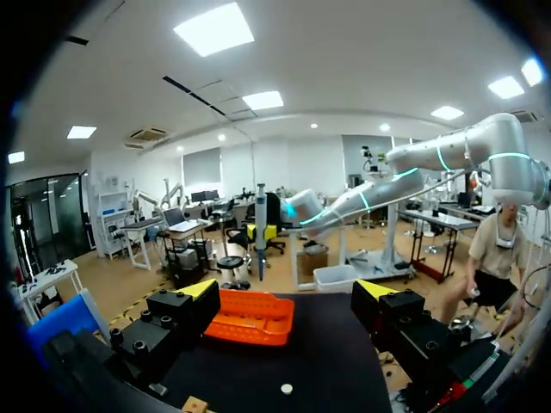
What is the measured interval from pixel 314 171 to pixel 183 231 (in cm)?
400.1

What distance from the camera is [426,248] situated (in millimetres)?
2521

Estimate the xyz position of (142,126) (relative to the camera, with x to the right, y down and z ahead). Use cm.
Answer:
(-274.8, -172.8, 242.9)

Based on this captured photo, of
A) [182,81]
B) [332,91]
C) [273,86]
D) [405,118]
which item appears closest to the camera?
[182,81]

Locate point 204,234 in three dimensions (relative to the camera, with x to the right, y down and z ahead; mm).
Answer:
(-2039, 500, 4360)

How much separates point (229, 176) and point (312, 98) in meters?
3.560

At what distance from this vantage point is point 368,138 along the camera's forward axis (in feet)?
15.423

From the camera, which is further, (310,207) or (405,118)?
(405,118)

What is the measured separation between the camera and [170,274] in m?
2.281

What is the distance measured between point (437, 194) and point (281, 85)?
12.962 feet

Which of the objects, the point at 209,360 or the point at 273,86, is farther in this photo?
the point at 273,86

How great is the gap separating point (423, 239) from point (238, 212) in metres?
4.022

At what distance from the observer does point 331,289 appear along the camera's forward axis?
1511mm

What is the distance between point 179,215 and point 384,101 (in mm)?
3826

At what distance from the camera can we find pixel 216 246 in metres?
3.426

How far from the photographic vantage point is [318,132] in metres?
4.659

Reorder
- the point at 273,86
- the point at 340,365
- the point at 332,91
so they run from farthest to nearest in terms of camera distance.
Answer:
the point at 332,91 > the point at 273,86 > the point at 340,365

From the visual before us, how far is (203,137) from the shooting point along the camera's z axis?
12.991 feet

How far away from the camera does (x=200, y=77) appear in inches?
63.39

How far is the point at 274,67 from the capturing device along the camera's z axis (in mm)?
1699

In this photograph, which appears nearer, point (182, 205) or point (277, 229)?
point (277, 229)

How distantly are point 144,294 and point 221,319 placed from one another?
6.846 feet

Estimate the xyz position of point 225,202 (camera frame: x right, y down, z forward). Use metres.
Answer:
(-1.684, -0.357, 5.113)
